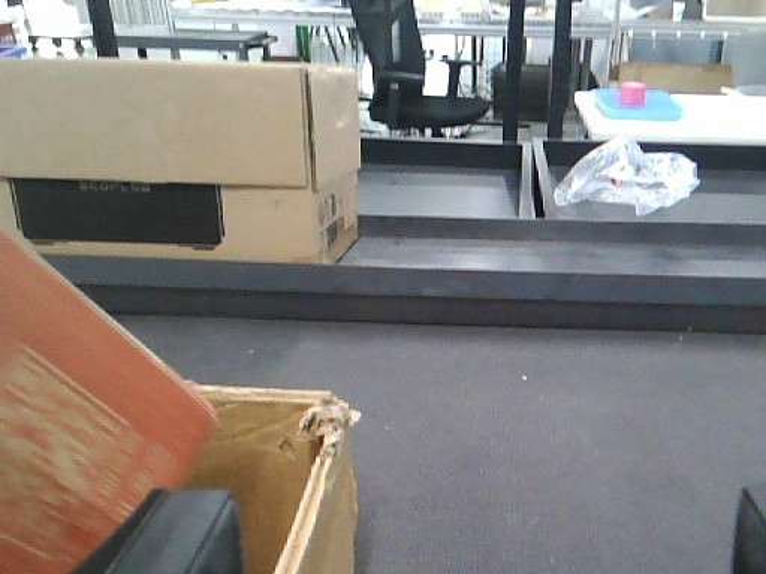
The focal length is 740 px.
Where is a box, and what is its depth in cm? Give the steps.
Pixel: (174, 160)
Edge pixels: (176, 257), (180, 61)
Apparent size = sqrt((180 - 176)**2 + (257 - 61)**2) = 196 px
Real size ~ 22.9 cm
Distance from the camera = focal length * real size / apparent size = 740 * 22.9 / 196 = 86.5 cm
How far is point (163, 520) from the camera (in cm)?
9.5
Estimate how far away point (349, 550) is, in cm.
45.4
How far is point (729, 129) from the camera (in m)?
1.993
